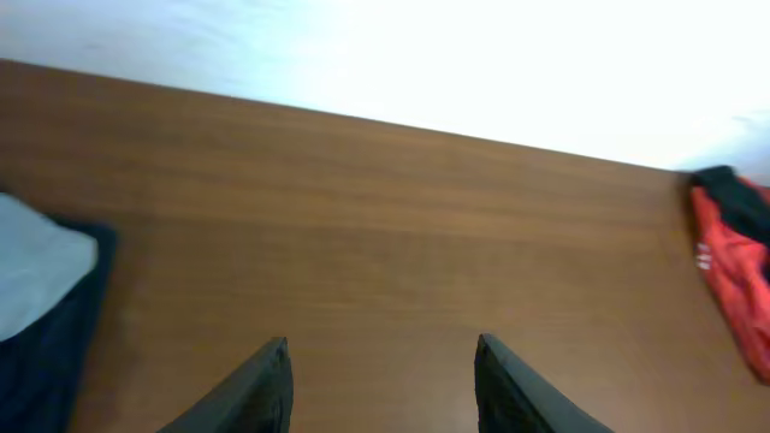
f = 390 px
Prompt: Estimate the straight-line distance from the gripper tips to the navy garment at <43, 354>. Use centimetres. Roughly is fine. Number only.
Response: 30

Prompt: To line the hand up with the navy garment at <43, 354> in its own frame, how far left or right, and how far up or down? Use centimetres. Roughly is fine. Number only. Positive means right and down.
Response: -23, 13

